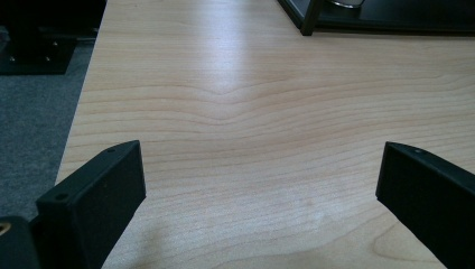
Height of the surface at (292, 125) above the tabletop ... 0.0 centimetres
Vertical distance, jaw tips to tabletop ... 2.7 centimetres
